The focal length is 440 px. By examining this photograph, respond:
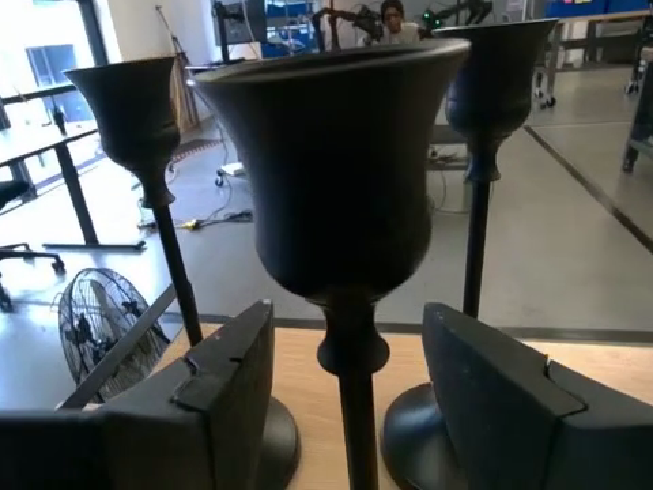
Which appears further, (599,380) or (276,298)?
(276,298)

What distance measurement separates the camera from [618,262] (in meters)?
2.22

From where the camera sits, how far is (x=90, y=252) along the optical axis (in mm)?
2819

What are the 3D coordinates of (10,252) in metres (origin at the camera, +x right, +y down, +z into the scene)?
(-1.908, 0.045, 2.554)

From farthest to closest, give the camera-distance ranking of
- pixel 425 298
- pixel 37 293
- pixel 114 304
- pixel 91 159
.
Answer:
1. pixel 91 159
2. pixel 37 293
3. pixel 425 298
4. pixel 114 304

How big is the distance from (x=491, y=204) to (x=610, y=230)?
69.2 cm

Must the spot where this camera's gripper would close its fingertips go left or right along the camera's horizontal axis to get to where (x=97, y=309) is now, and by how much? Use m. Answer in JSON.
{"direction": "left", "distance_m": 0.700}

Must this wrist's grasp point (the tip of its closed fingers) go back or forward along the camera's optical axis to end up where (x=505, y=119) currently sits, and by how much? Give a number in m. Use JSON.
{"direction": "forward", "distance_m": 0.021}

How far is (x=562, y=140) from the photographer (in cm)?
408.5

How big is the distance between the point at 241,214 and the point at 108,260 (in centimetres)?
95.4

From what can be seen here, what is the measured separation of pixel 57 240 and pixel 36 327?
1093mm

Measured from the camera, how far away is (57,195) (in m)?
3.87

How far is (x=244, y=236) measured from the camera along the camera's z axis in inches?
113.56

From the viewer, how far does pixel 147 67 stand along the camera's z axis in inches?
4.94

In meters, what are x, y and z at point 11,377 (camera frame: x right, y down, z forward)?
(-1.303, 0.548, 1.745)

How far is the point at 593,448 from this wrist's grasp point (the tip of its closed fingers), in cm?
6.3

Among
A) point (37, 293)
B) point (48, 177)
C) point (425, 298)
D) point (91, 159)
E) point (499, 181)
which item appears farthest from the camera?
point (91, 159)

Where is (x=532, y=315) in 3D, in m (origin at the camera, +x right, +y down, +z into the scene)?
(0.869, 0.297, 1.895)

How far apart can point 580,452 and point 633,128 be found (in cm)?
378.1

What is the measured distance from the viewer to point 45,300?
2.28m

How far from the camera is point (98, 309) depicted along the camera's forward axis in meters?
1.30

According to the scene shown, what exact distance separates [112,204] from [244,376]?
12.956 feet

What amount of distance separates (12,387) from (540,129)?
471.4 cm

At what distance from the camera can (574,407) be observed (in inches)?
2.34

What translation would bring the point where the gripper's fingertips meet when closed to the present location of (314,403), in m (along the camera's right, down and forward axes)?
(-0.011, 0.061, 0.115)

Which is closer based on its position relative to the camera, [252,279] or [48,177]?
[252,279]

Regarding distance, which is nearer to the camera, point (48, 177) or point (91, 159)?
point (48, 177)
